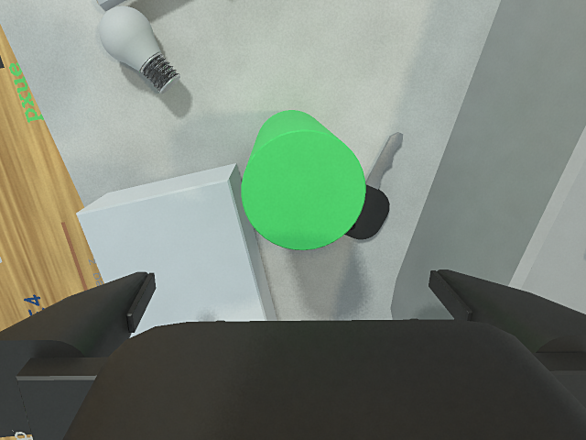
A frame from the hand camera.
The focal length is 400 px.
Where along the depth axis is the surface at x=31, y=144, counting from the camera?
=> 17.9 centimeters
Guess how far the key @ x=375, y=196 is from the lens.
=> 19.0 centimeters
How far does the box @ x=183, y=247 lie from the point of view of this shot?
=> 16.2 centimeters
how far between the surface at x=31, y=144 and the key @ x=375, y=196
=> 16.5 centimeters
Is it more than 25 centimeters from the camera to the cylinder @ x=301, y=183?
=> No
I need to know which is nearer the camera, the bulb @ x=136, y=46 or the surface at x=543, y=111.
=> The surface at x=543, y=111
